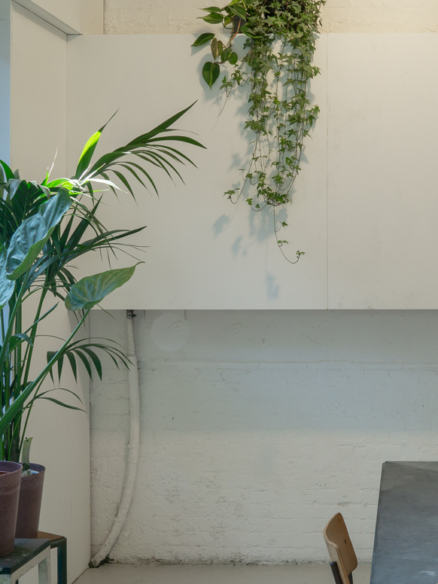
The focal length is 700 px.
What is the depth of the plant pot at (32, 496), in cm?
256.8
